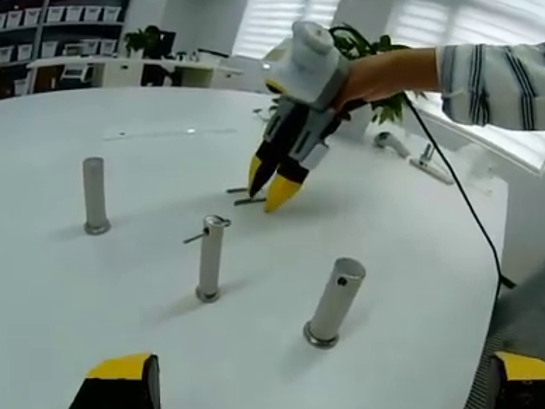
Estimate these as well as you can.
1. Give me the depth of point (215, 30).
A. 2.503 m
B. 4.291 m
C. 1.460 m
B
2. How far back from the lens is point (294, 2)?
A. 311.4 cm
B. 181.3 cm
A
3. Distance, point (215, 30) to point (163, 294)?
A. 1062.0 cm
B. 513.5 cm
B
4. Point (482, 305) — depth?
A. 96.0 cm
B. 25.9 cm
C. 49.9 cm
B
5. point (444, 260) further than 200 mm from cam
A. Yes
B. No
A
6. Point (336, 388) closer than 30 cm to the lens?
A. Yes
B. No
A
